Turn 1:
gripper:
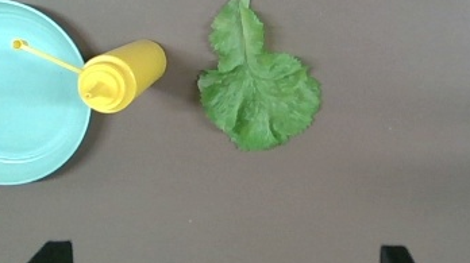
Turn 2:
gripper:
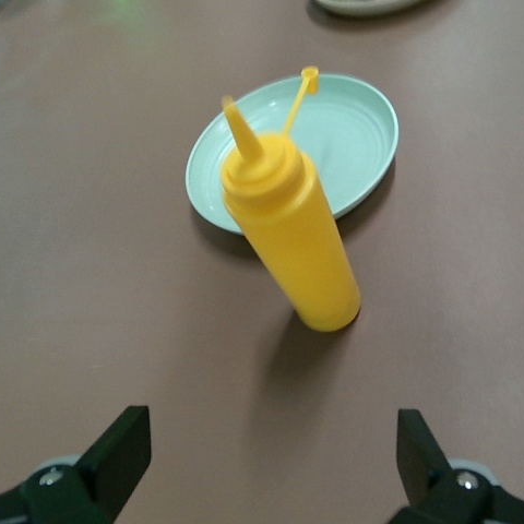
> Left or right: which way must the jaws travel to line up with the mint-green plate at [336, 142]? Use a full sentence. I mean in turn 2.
Measured against the claw, the mint-green plate at [336, 142] lies right.
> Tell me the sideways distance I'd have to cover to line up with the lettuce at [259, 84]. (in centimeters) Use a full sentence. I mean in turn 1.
Measured left/right from the fingertips, the lettuce at [259, 84] sits 0.9 cm to the right.
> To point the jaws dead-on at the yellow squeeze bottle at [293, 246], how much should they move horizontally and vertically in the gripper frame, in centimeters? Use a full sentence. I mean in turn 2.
Before approaching the yellow squeeze bottle at [293, 246], the arm must first move 0.6 cm to the right and 6.3 cm up.
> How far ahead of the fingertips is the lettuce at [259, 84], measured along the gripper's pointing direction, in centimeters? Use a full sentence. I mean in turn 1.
Along where the gripper points, the separation between its tips and the lettuce at [259, 84] is 39.0 cm.
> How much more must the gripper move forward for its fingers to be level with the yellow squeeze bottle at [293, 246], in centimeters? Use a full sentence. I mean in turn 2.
Along the gripper's pointing direction, the yellow squeeze bottle at [293, 246] lies ahead of the fingertips by 4.8 cm.
